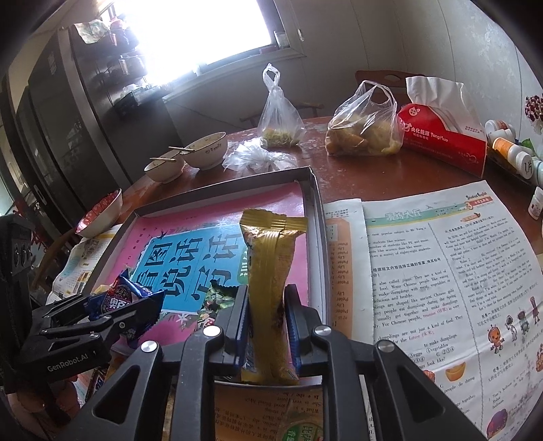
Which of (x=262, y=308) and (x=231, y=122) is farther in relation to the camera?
(x=231, y=122)

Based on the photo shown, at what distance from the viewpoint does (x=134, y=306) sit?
13.0 centimetres

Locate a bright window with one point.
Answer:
(203,30)

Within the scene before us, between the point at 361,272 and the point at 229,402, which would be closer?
the point at 229,402

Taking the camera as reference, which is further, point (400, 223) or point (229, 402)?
point (400, 223)

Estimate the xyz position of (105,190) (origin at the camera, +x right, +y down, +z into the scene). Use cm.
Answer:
(-81.4, -23.5, 77.8)

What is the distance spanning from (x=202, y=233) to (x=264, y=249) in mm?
168

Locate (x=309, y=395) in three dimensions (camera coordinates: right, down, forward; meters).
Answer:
(0.027, 0.108, 0.110)

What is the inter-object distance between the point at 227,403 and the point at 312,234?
0.538 feet

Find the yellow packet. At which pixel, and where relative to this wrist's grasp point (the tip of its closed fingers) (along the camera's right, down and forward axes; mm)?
[269, 288], offset (-1, -12, -32)

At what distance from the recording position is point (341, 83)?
895 millimetres

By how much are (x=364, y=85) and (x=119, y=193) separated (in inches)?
22.40

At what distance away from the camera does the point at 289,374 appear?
0.104 m

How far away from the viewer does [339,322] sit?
142mm

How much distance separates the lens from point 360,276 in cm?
16.2

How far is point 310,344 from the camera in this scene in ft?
0.242

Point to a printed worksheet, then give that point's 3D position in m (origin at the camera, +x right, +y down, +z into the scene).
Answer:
(441, 271), at (0.156, 0.031, 0.140)

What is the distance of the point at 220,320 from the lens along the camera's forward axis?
3.42 inches

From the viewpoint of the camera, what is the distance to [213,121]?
1144mm

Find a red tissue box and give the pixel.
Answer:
(447,142)

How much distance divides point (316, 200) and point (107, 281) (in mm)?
306
